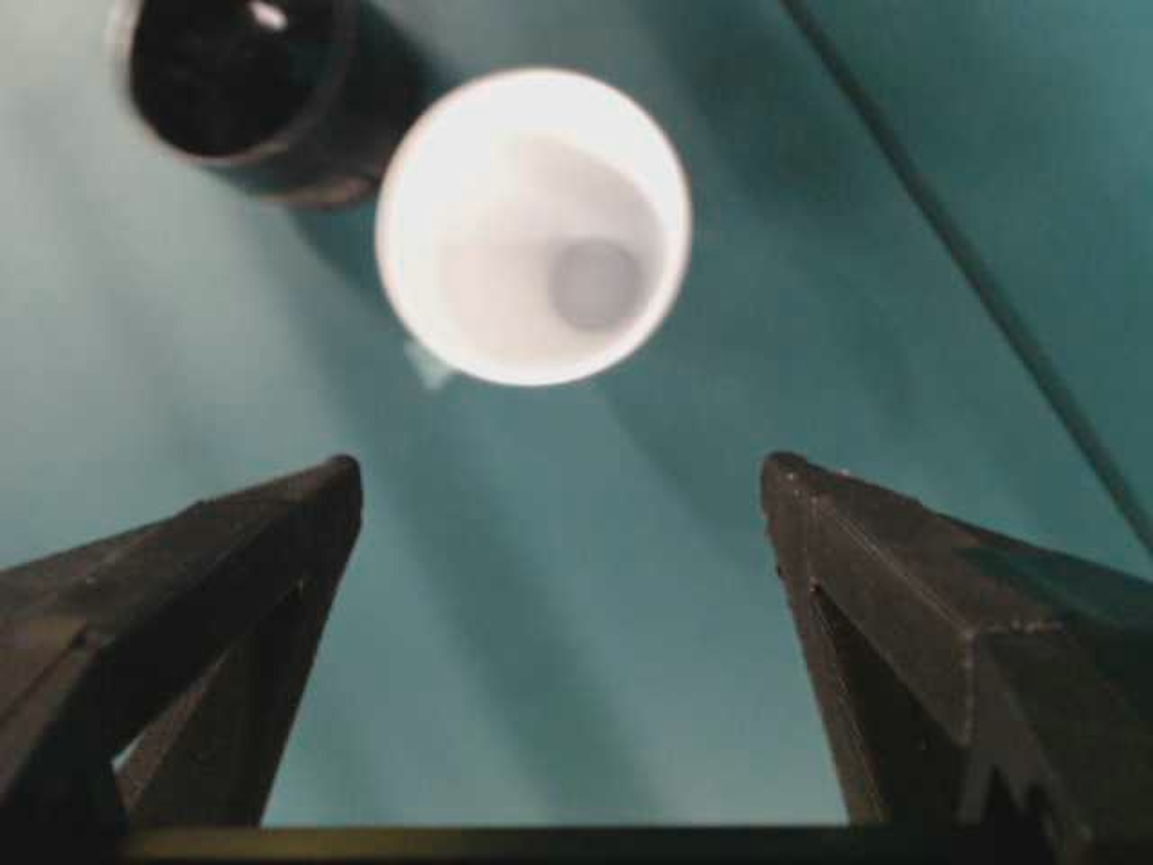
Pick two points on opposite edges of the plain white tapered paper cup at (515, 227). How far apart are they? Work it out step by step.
Physical span ≈ 8.1 cm
Edge pixels: (375, 227), (690, 227)
Apparent span = 690 - 375 = 315 px
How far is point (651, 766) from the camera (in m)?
0.336
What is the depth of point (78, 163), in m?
0.389
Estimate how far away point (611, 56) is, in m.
0.351
